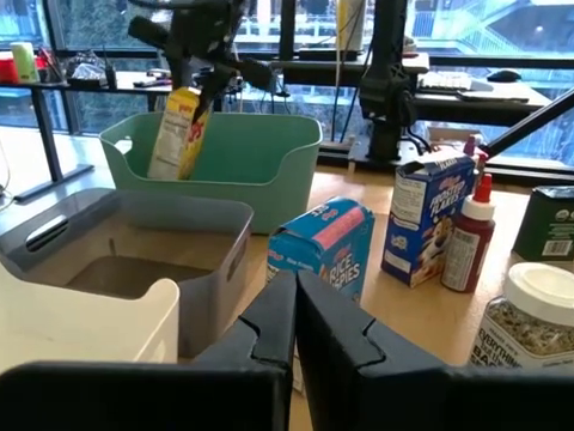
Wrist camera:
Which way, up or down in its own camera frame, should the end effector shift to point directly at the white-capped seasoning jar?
Go down to aim at the white-capped seasoning jar.
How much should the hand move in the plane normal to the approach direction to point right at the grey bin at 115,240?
Shift 0.17 m left and 0.12 m down.
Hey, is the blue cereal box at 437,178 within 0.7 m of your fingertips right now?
Yes
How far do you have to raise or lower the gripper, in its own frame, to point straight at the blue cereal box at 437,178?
The gripper should go 0.03 m down.
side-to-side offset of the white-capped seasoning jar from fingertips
Best guess: 0.15 m right.
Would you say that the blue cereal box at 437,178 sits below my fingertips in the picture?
No.
